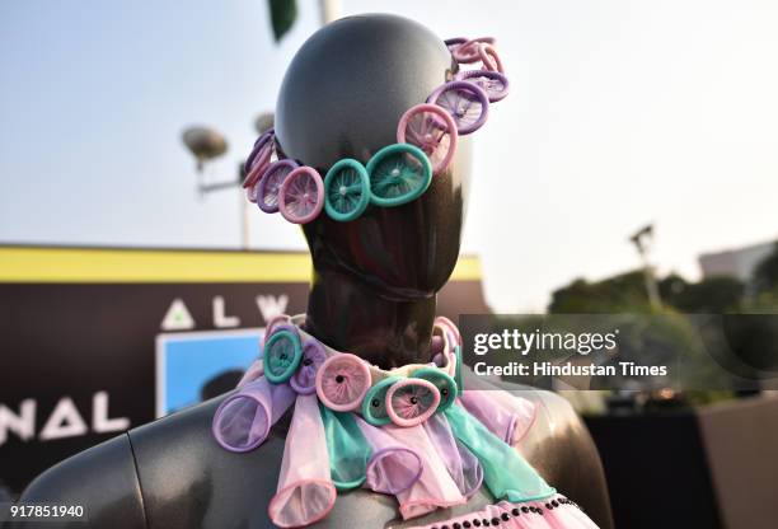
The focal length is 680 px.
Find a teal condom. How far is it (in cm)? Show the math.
Location: (497, 460)
Endpoints: (446, 410), (537, 499)
Apparent size = √((537 − 446)² + (499 − 410)²) = 127 px
True size ≈ 9.4 cm
Depth = focal length × true size / apparent size = 680 × 9.4 / 127 = 50.3 cm
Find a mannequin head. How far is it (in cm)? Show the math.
Location: (382, 239)
Endpoints: (361, 15), (389, 366)
Apparent size = √((389 − 361)² + (366 − 15)²) = 352 px
True size ≈ 26.3 cm
Depth = focal length × true size / apparent size = 680 × 26.3 / 352 = 50.8 cm
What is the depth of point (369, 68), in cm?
50.5
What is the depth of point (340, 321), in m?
0.530
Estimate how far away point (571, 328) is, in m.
0.534
